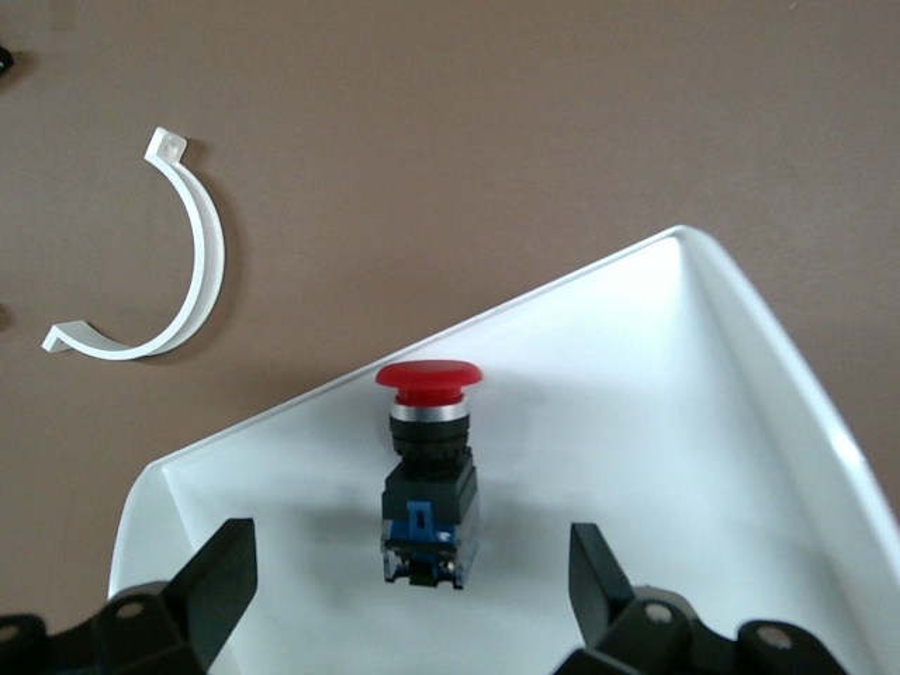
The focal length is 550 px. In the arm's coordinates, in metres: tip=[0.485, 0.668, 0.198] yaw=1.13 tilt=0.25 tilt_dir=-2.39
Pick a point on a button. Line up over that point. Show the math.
Button: pixel (426, 464)
Spot straight below the gripper: (443, 503)
Offset right in the image ≈ -0.009 m
Offset up in the image ≈ 0.011 m
Image right, in the arm's axes = (cos(yaw), sin(yaw)) = (cos(1.13), sin(1.13)) = (0.427, 0.904)
Image up, in the arm's axes = (-sin(yaw), cos(yaw)) = (-0.904, 0.427)
Move = offset right × image right + offset up × image up = -0.009 × (0.427, 0.904) + 0.011 × (-0.904, 0.427) = (-0.014, -0.003) m
New position = tip + move = (0.485, 0.668) + (-0.014, -0.003) = (0.471, 0.665) m
Length of the move = √((-0.014)² + (-0.003)²) = 0.014 m
Already lined up (within 0.02 m)? 0.014 < 0.02, so yes
